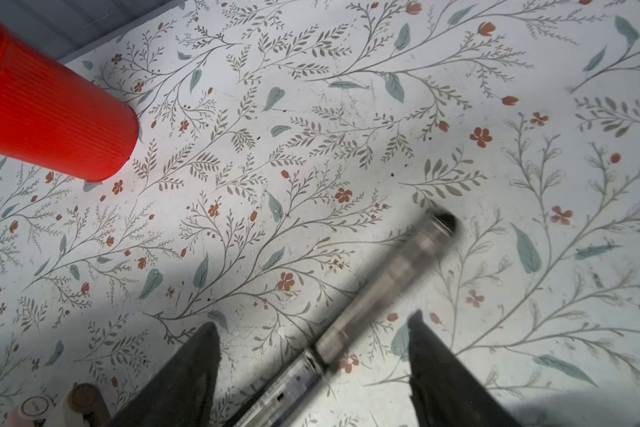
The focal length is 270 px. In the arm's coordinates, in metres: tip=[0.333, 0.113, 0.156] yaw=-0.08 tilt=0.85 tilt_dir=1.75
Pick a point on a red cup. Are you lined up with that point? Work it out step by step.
Red cup: at (36, 113)
Going straight down, the gripper lands at: (358, 308)
Gap right in the image ~ -0.277 m
Gap up in the image ~ 0.159 m
Image right, in the arm's axes = (cos(yaw), sin(yaw)) = (cos(-0.08), sin(-0.08)) = (0.997, -0.080)
Image up, in the arm's axes = (-sin(yaw), cos(yaw)) = (0.080, 0.997)
Move = gap right * image right + gap up * image up = -0.277 * (0.997, -0.080) + 0.159 * (0.080, 0.997) = (-0.263, 0.181) m
Target = tip + move = (0.333, 0.113) + (-0.263, 0.181) = (0.070, 0.294) m
Length of the move = sqrt((-0.263)**2 + 0.181**2) = 0.319 m
Lined up (within 0.02 m)? 0.319 >= 0.02, so no
